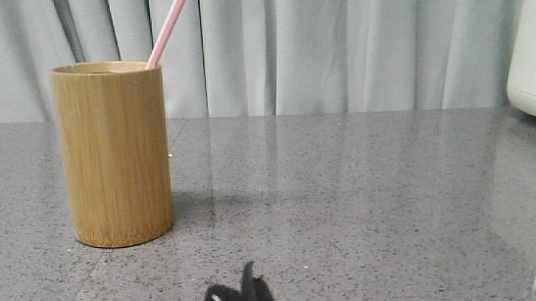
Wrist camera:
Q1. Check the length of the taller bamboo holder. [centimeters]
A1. The object referred to as the taller bamboo holder is roughly 15.0 cm long.

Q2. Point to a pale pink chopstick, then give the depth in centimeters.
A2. (171,12), 34.8 cm

